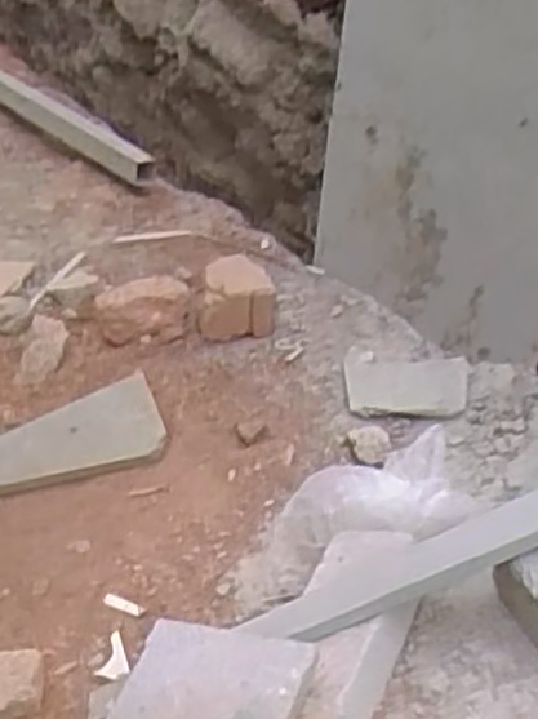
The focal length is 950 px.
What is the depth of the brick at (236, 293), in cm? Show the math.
Endpoints: (236, 254), (236, 339)
Physical size ≈ 9.9 cm
Apparent size = 339 − 254 = 85 px
Distance from the camera = focal length × physical size / apparent size = 950 × 9.9 / 85 = 110.6 cm
